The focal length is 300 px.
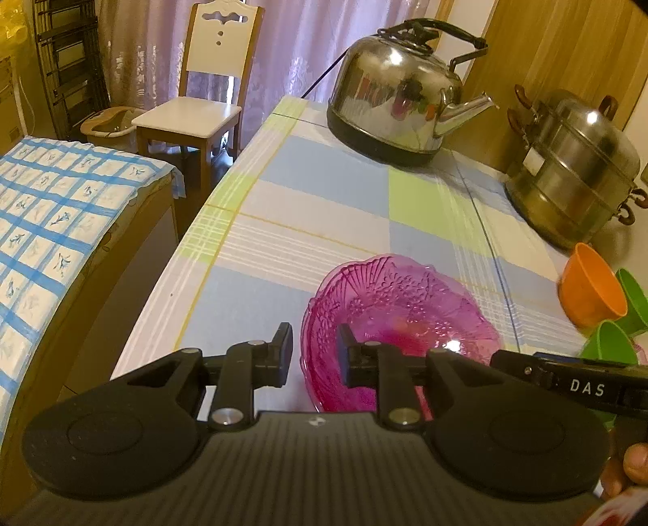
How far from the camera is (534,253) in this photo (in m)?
0.428

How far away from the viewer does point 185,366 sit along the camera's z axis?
0.268 feet

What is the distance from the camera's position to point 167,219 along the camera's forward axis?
2.977 feet

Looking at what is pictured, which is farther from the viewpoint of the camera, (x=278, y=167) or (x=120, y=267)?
(x=120, y=267)

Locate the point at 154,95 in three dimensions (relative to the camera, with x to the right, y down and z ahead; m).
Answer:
(-0.928, -0.932, 1.378)

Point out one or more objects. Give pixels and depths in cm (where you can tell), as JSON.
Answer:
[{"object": "pink glass plate", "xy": [399, 312]}, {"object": "checked tablecloth", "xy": [324, 194], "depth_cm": 37.7}]

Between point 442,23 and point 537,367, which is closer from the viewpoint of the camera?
point 537,367

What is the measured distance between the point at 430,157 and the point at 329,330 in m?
0.416

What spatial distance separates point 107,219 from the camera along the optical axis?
0.590 metres

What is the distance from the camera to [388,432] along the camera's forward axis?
0.054 metres

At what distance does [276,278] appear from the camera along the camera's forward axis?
27.2 centimetres

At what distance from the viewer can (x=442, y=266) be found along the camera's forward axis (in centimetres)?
34.5

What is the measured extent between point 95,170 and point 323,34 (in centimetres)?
112.1

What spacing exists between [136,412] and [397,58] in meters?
0.499

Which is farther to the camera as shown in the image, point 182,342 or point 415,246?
point 415,246

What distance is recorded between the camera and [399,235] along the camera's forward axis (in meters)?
0.361

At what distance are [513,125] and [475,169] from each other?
0.149 m

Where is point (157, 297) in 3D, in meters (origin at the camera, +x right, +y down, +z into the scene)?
(-0.133, 0.034, 0.227)
